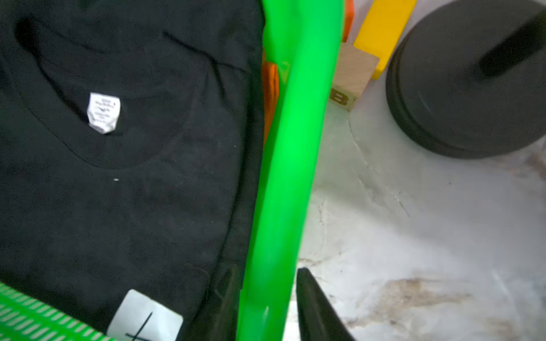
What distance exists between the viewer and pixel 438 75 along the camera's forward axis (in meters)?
0.136

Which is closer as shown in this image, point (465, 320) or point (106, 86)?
point (465, 320)

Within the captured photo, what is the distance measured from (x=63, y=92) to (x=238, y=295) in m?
0.223

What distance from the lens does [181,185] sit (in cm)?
15.0

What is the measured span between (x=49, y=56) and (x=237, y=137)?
19.0 cm

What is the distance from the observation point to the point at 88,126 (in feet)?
0.550

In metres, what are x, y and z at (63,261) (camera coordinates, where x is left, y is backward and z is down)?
(0.168, -0.156, 0.070)

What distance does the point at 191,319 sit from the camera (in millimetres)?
139

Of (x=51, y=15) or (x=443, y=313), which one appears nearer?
(x=443, y=313)

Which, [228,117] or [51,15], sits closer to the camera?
[228,117]

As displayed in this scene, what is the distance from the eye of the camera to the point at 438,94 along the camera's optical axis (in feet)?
0.446

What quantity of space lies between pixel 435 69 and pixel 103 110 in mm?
267

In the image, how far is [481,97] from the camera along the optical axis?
13.0cm

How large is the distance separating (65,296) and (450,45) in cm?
33.8

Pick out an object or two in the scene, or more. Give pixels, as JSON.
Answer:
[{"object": "orange shirt", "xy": [270, 88]}]

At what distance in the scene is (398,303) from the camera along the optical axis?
147 millimetres

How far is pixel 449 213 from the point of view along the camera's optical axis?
0.474 ft

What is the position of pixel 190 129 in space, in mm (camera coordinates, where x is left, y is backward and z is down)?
(61, -148, -29)
